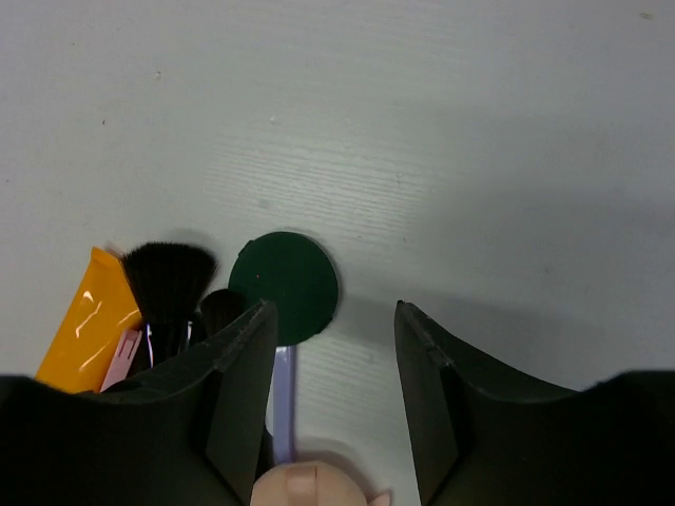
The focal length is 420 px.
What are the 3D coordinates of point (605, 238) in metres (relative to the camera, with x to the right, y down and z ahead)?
(0.108, -0.005, 0.163)

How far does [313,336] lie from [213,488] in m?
0.12

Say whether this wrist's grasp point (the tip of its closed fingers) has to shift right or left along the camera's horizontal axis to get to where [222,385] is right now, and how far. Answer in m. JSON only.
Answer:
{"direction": "left", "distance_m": 0.022}

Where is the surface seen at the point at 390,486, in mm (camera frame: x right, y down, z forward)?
(26, 109, 190)

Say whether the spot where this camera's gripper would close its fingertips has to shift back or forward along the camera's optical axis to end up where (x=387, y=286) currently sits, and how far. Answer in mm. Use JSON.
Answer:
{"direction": "forward", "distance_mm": 35}

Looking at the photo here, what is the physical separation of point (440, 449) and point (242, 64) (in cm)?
17.9

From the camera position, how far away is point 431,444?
0.09 m

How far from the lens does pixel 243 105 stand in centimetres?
19.4

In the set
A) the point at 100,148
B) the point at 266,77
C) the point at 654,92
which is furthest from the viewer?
the point at 100,148

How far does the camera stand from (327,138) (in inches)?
7.31

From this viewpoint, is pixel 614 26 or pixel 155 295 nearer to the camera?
pixel 614 26

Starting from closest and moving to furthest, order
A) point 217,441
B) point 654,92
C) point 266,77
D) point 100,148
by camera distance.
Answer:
point 217,441, point 654,92, point 266,77, point 100,148

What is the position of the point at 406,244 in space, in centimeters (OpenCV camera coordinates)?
(3.2, -0.3, 18.1)

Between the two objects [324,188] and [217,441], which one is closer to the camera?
[217,441]

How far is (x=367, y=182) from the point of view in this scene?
7.20 inches

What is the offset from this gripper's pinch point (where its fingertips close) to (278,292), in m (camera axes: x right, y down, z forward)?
(-0.025, -0.002, 0.041)

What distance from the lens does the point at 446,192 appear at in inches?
6.92

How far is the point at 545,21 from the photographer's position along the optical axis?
0.16m

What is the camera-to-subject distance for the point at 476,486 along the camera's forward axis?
0.07 m

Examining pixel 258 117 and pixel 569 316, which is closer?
pixel 569 316

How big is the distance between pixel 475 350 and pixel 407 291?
0.09 m

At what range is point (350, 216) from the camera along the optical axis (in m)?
0.19

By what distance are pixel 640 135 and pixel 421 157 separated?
0.08 metres

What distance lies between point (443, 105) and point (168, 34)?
5.37 inches

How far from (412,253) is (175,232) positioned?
0.12 m

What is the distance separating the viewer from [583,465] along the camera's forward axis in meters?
0.04

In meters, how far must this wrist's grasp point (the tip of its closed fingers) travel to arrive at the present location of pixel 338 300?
0.04
